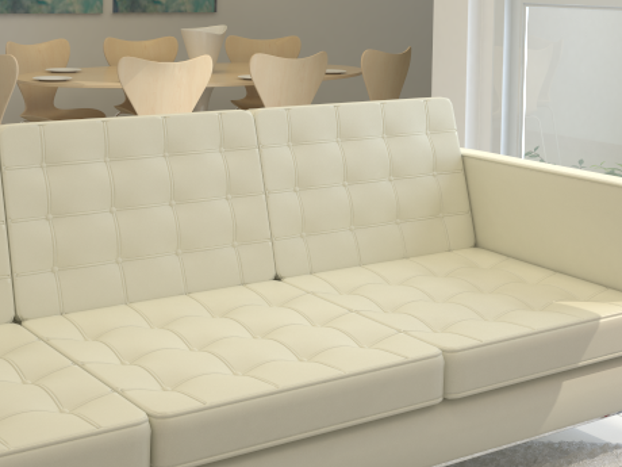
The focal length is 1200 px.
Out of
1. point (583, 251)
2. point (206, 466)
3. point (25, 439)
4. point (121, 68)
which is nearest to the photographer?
point (25, 439)

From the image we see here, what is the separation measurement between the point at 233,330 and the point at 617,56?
2.91 meters

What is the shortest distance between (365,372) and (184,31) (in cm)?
446

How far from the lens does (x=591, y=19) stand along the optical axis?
5369 millimetres

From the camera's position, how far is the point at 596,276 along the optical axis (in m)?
3.55

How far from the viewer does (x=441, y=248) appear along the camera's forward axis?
3.85 meters

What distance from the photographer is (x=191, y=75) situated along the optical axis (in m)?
6.03

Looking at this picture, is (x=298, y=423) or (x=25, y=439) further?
(x=298, y=423)

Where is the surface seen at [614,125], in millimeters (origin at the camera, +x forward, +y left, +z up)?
(5349, -1357, 482)

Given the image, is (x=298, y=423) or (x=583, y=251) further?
(x=583, y=251)

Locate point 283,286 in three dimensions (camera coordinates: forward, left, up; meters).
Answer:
(3.42, 0.08, -0.14)

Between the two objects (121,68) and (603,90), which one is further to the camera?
(121,68)

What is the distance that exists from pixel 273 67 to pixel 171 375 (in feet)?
12.3

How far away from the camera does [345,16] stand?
923cm

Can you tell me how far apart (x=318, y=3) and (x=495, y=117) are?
352 centimetres

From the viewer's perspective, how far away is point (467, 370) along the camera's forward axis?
9.72 ft

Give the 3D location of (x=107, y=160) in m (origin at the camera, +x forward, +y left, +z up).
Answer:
(3.23, 0.55, 0.20)

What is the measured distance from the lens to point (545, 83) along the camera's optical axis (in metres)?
5.65

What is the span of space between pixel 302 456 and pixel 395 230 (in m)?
1.18

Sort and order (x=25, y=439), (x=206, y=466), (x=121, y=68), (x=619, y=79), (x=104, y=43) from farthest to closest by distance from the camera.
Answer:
(x=104, y=43) > (x=121, y=68) > (x=619, y=79) > (x=206, y=466) > (x=25, y=439)

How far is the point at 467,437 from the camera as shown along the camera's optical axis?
302cm

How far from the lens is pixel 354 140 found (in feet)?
12.2

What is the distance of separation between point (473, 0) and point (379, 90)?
3.85 feet
